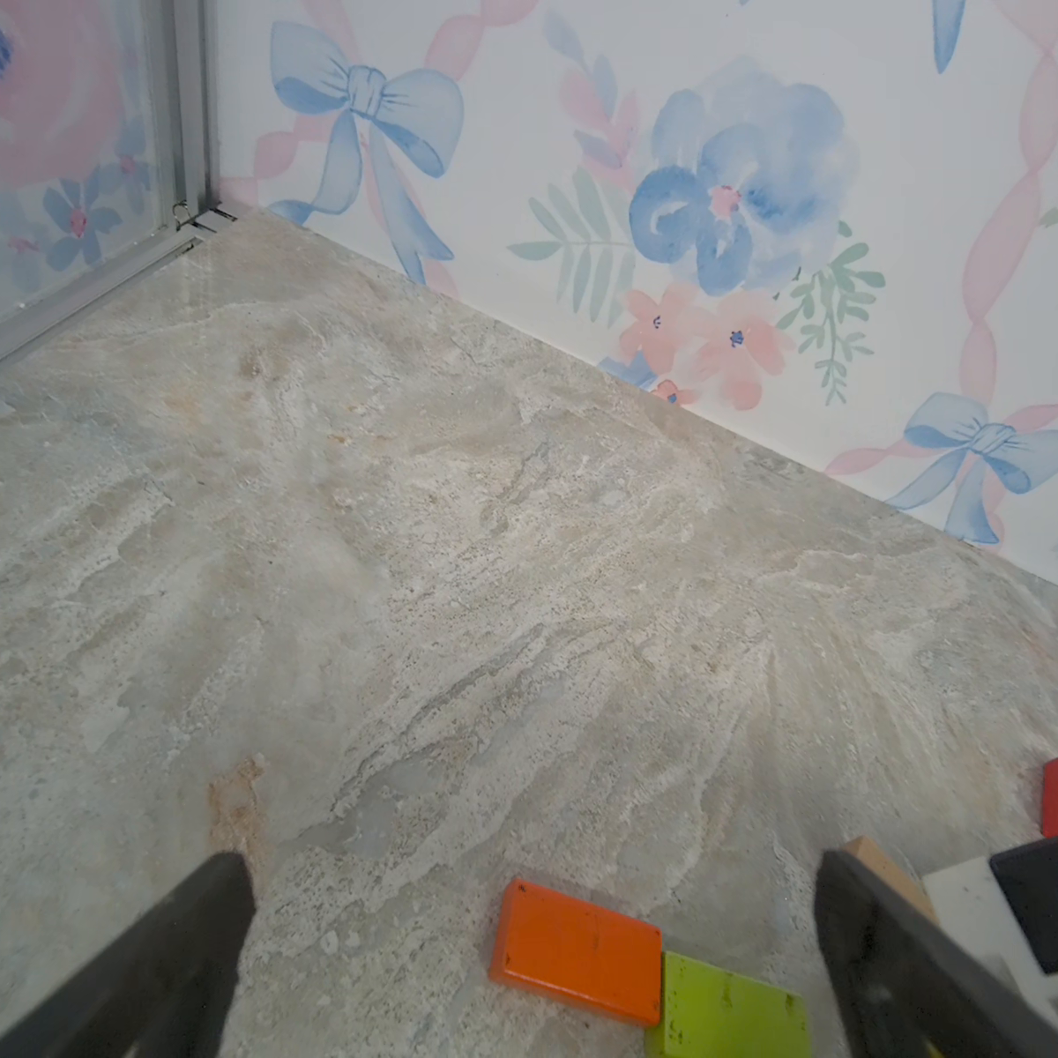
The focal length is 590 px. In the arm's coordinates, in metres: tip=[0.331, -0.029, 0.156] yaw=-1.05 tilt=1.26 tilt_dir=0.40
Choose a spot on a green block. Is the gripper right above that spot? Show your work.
Green block: at (731, 1012)
Spot straight below the gripper: (384, 1014)
Offset right in the image ≈ 0.123 m
Offset up in the image ≈ 0.003 m
Image right, in the arm's axes = (cos(yaw), sin(yaw)) = (cos(-1.05), sin(-1.05)) = (0.498, -0.867)
Image up, in the arm's axes = (-sin(yaw), cos(yaw)) = (0.867, 0.498)
Move = offset right · image right + offset up · image up = 0.123 · (0.498, -0.867) + 0.003 · (0.867, 0.498) = (0.064, -0.105) m
Target = tip + move = (0.331, -0.029) + (0.064, -0.105) = (0.395, -0.134) m
Distance to move = √(0.064² + (-0.105)²) = 0.123 m
Lined up (within 0.02 m)? 0.123 ≥ 0.02, so no
